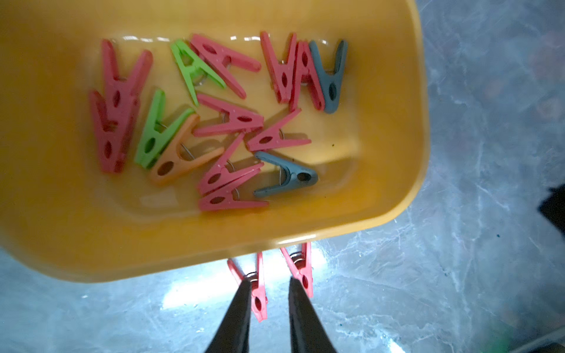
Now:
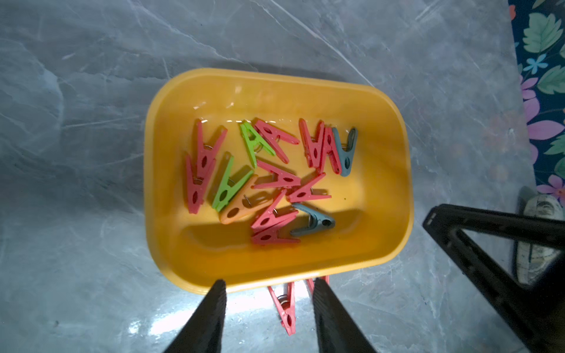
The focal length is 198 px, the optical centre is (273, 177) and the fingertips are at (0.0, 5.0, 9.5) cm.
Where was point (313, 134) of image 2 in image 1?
[281, 54]
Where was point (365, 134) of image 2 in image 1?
[358, 49]
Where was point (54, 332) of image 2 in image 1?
out of view
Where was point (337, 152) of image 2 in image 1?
[318, 77]
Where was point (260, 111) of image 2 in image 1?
[198, 23]
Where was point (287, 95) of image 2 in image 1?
out of view
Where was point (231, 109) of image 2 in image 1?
[154, 21]
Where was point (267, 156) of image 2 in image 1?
[215, 91]
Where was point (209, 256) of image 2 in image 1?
[137, 228]
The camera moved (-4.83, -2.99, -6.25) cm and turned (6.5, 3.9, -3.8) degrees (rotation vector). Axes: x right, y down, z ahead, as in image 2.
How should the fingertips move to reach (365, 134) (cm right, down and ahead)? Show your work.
In image 1: (358, 49)
Lens distortion: small
Without the rotation = (358, 49) rotated by (-6.5, -3.9, 3.8) degrees = (345, 86)
Parallax in y = 86 − 134 = -48 px
Pixels from centre = 86 − 177 = -91 px
Depth = (focal length × move down − pixels from centre × move ahead) / parallax = (198 × (-2.99) − (-91) × (-6.25)) / (-48) = (-592.02 − 568.75) / (-48) = -1160.77 / (-48) = 24.2 cm
Right of the camera ≈ 11.2 cm
Down from the camera ≈ -4.9 cm
From the fingertips = (right, down, depth) − fingertips = (11.2, -4.9, 24.2) − (0.0, 5.0, 9.5) = (11.2, -9.9, 14.7) cm
If I closed now, would that point be between the fingertips? no
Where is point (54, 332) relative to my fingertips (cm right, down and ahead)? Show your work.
In image 1: out of view, so can't triangulate
Depth ≈ 16.9 cm
Right of the camera ≈ -18.8 cm
Down from the camera ≈ 12.6 cm
From the fingertips = (right, down, depth) − fingertips = (-18.8, 12.6, 16.9) − (0.0, 5.0, 9.5) = (-18.8, 7.6, 7.4) cm
If I closed now, would that point be between the fingertips? no
